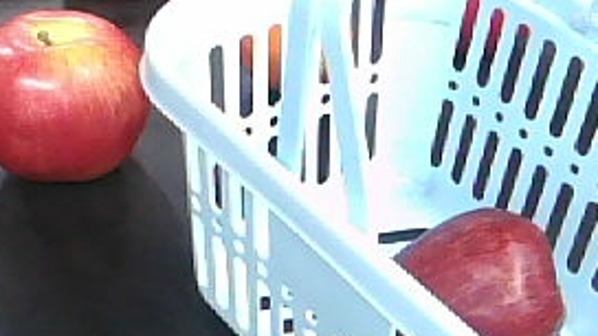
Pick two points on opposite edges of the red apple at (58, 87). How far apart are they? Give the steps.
Real size ~ 9.2 cm
Endpoints: (58, 9), (58, 181)
Size in the image = 181 - 9 = 172 px
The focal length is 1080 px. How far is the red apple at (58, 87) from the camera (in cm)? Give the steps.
Distance from the camera = focal length * real size / size in the image = 1080 * 9.2 / 172 = 57.8 cm
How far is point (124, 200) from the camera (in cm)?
58.5
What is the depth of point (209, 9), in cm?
46.4
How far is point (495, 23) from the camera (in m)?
0.542
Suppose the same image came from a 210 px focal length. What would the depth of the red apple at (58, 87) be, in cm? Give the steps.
Distance from the camera = focal length * real size / size in the image = 210 * 9.2 / 172 = 11.2 cm
